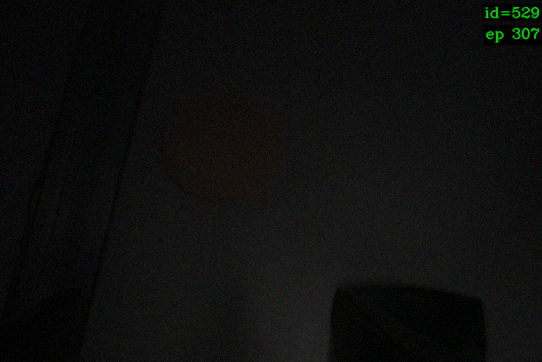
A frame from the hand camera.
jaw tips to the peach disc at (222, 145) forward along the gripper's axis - 4.4 inches
